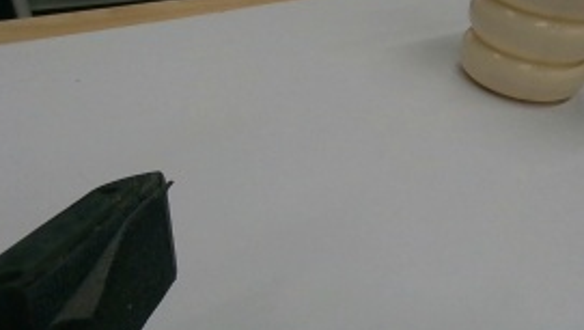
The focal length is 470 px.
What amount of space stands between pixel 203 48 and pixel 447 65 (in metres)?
0.197

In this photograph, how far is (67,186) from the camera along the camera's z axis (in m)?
0.238

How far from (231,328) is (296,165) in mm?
106

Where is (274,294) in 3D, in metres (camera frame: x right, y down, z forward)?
(-0.006, 0.053, 0.191)

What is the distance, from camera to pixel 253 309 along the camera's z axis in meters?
0.186

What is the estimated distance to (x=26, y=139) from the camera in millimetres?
267

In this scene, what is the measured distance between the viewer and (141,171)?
0.250 metres

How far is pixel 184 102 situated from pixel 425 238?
0.574 ft

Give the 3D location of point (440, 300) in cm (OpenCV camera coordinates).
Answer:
(6.3, 5.8, 19.2)

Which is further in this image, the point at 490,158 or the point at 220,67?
the point at 220,67

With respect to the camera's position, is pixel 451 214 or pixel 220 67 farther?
pixel 220 67

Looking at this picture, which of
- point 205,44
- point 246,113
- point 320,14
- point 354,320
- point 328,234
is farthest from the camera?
point 320,14

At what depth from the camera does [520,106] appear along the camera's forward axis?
32.8 cm

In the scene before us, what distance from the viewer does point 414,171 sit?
262 millimetres

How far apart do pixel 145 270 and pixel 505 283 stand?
17.5 cm

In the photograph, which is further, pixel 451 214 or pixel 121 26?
pixel 121 26

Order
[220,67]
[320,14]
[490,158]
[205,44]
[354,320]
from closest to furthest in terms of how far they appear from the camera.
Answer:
1. [354,320]
2. [490,158]
3. [220,67]
4. [205,44]
5. [320,14]

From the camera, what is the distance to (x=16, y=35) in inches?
16.04

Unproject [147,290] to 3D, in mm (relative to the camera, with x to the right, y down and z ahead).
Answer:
(-23, 20, 79)

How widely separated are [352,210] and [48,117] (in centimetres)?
18.2

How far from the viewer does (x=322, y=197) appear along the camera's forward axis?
240 mm

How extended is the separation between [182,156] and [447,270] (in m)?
0.150

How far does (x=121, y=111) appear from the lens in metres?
0.295
